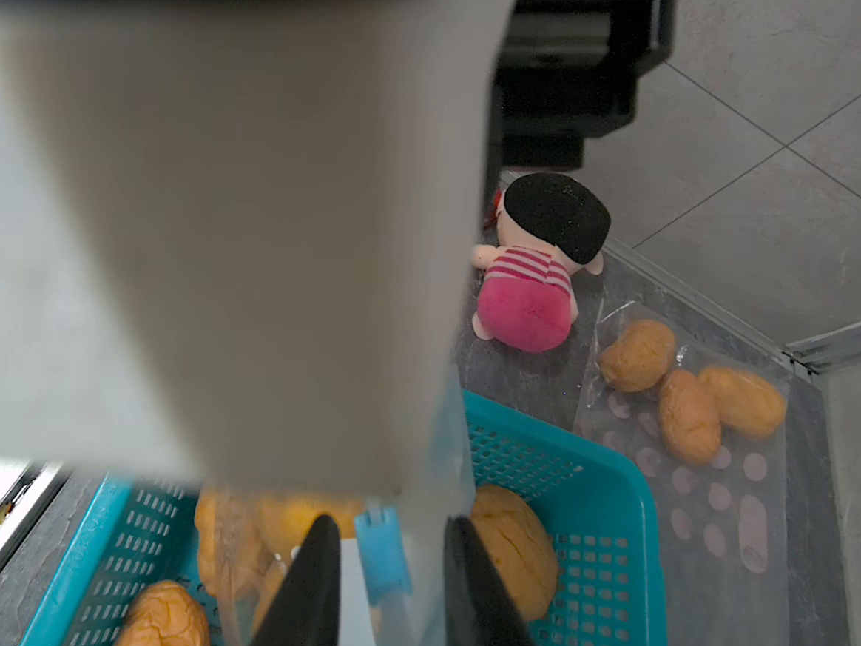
Question: What's the forward offset of the teal basket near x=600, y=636 from the fingertips along the tool axis?
Answer: The teal basket is 13.6cm ahead.

Question: What move in the plane normal to the approach direction makes the tool tip face the teal basket head-on?
Answer: The offset is 13.7cm right and 28.7cm down.

Question: Fingertips to the plush doll, what's the distance?
Answer: The gap is 44.3cm.

